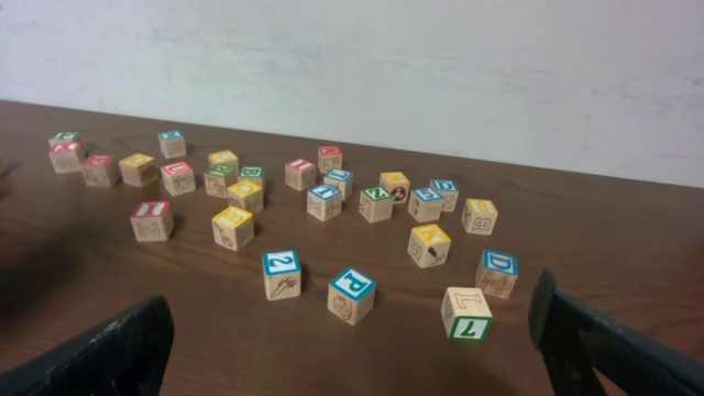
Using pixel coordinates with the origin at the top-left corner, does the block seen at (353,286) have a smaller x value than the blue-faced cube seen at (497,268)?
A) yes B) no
A)
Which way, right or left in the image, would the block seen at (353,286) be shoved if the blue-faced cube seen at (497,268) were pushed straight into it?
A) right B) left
B)
